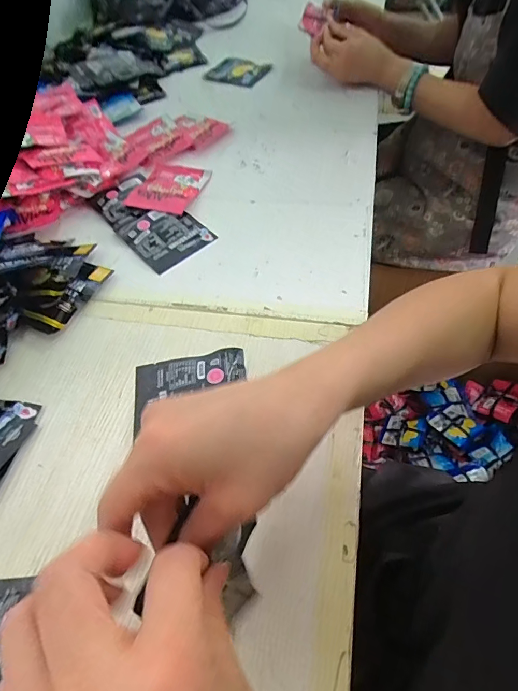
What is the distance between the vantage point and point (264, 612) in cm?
27.6

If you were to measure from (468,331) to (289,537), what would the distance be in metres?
0.196

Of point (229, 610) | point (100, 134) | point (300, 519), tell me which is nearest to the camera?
point (229, 610)

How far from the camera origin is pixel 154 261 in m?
0.489

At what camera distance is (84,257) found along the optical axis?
48.9cm

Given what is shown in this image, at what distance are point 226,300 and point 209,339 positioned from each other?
0.168 ft

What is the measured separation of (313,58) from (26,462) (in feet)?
2.377

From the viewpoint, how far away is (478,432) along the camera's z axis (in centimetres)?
94.9

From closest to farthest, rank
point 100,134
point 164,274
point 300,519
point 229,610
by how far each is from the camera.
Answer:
point 229,610, point 300,519, point 164,274, point 100,134

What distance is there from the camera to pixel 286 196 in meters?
0.543

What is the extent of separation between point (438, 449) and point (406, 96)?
73.3cm

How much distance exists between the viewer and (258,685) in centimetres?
25.9

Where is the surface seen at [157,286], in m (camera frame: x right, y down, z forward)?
(-0.115, -0.067, 0.463)

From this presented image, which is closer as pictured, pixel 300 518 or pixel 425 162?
pixel 300 518

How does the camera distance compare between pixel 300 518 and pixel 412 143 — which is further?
pixel 412 143

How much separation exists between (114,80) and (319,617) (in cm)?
82.6

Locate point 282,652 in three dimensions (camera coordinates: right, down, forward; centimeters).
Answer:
(1.5, 20.0, 26.6)

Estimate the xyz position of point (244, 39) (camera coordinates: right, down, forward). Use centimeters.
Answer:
(-3.3, -71.8, 96.0)

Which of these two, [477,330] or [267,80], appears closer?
[477,330]

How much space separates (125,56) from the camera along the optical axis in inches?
29.79

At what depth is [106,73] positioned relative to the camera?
71.8 centimetres

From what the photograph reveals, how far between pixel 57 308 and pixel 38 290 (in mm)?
31

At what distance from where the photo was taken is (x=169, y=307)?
0.445 m
